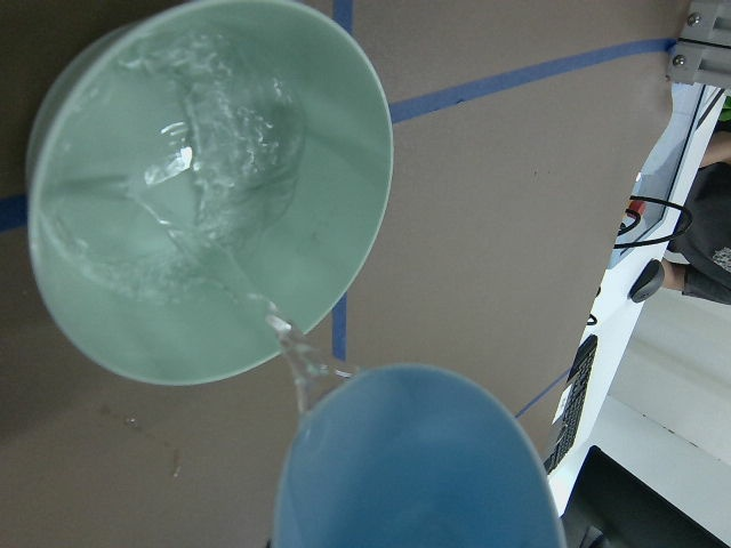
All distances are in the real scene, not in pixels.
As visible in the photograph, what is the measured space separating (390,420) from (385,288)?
0.519ft

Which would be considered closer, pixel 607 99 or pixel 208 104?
pixel 208 104

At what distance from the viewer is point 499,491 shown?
0.491 feet

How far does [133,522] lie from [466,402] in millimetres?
178

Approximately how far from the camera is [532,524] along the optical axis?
143 millimetres

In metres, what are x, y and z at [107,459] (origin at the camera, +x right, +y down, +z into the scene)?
(-0.105, 0.077, 0.215)

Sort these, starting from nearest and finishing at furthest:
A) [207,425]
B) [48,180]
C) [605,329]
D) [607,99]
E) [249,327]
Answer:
[48,180] → [249,327] → [207,425] → [607,99] → [605,329]

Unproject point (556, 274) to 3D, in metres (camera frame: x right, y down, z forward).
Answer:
(0.176, 0.002, 0.486)

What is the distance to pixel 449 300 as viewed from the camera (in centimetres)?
36.3

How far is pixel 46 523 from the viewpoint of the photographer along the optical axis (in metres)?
0.21

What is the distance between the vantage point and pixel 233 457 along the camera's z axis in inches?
10.69

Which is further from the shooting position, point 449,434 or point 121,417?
point 121,417

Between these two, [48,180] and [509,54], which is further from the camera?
[509,54]

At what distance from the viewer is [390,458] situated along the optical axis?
149mm

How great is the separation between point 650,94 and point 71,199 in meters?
0.47

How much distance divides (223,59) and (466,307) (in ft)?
0.87

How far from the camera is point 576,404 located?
0.96 metres

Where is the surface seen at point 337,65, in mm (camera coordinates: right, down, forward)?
(-9, -65, 165)

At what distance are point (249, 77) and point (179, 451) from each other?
0.17m

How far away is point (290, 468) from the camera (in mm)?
133

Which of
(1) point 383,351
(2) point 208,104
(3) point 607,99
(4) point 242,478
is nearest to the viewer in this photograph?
(2) point 208,104

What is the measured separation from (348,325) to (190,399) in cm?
9.5

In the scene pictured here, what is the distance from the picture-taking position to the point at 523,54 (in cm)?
29.8
